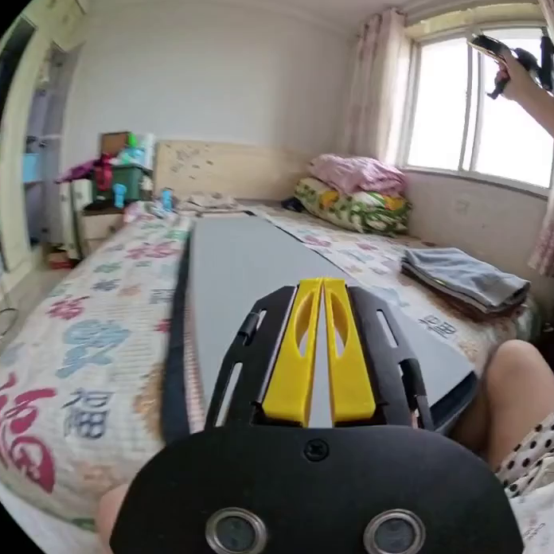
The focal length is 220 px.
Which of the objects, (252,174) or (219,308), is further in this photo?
(252,174)

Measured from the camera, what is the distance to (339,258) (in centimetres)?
95.9

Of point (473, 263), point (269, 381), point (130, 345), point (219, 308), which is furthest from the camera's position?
point (473, 263)

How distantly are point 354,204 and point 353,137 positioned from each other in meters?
1.289

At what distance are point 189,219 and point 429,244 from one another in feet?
5.960

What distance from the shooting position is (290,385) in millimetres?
69

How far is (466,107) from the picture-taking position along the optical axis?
1141mm

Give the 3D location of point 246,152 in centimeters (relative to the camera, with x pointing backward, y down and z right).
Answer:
(-231.9, -138.9, -39.0)

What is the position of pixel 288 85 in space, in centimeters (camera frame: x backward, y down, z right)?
(-212.1, -228.8, 2.5)

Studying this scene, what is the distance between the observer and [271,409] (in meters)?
0.063

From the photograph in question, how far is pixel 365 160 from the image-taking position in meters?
1.701

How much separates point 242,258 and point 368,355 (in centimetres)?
76.6

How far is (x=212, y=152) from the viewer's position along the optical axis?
2215mm

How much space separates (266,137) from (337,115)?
1027mm

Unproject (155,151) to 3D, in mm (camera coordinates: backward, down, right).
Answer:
(-2023, -1298, -1347)

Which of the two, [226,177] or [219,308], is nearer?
[219,308]

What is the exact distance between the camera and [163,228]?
129.1 cm

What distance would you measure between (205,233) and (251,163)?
161.5 centimetres

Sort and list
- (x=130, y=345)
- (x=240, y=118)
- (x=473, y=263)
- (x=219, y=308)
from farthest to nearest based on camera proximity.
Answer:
(x=240, y=118)
(x=473, y=263)
(x=219, y=308)
(x=130, y=345)

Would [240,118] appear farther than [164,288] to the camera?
Yes

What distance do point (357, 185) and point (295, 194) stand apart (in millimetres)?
865

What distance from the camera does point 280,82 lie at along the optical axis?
208.2 centimetres

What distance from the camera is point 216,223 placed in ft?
4.593
